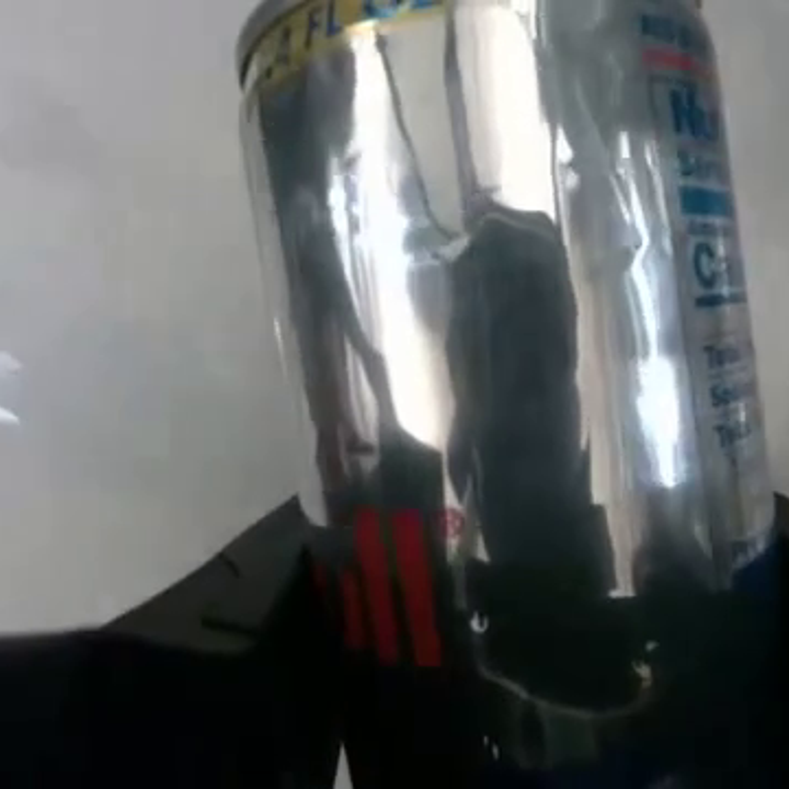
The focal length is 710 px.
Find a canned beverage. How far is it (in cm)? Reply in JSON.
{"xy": [481, 134], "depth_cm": 6.6}
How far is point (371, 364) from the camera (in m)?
0.070
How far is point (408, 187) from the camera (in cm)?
6.8
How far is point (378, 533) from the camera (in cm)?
7.0
